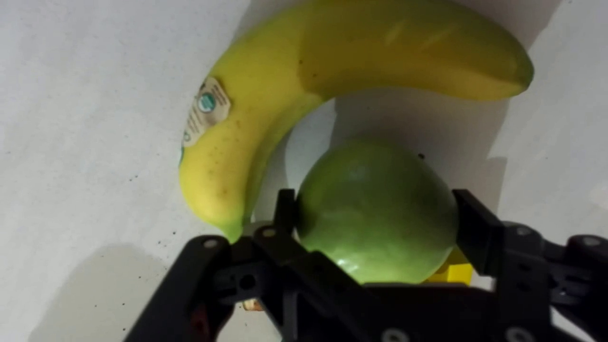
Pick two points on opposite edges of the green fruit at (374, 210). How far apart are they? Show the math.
Actual size: about 6.7 cm
Edges: (299, 210), (456, 211)
Apparent size = sqrt((456 - 299)^2 + (211 - 210)^2) = 157 px
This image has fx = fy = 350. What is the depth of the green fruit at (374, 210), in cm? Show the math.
Depth = focal length * actual size / apparent size = 350 * 6.7 / 157 = 14.9 cm
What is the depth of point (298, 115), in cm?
15.2
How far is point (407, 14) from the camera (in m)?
0.140
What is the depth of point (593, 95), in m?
0.199
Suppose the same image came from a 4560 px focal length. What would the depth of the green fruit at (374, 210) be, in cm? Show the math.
Depth = focal length * actual size / apparent size = 4560 * 6.7 / 157 = 194.6 cm
